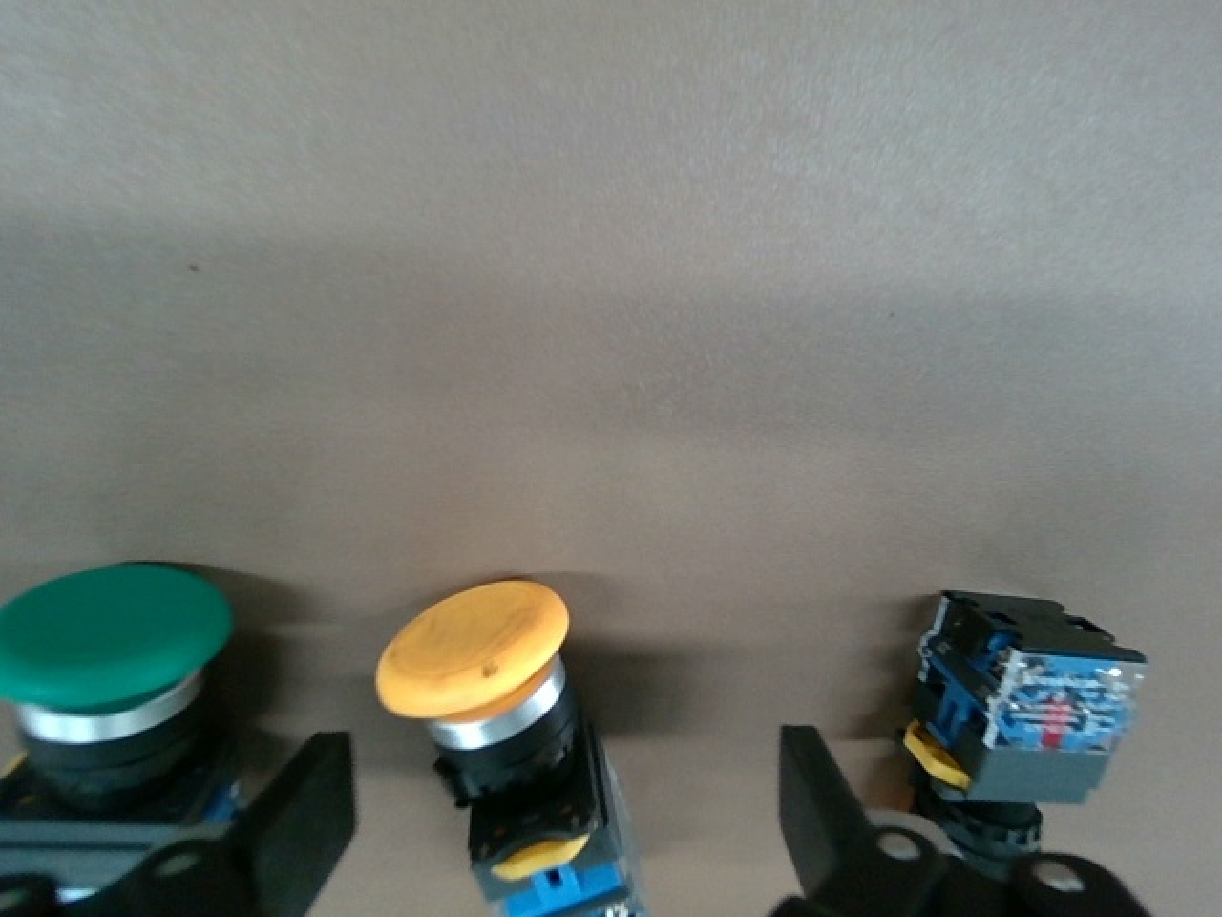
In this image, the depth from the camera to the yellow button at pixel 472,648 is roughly 14 cm.
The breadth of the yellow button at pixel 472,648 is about 4 cm.
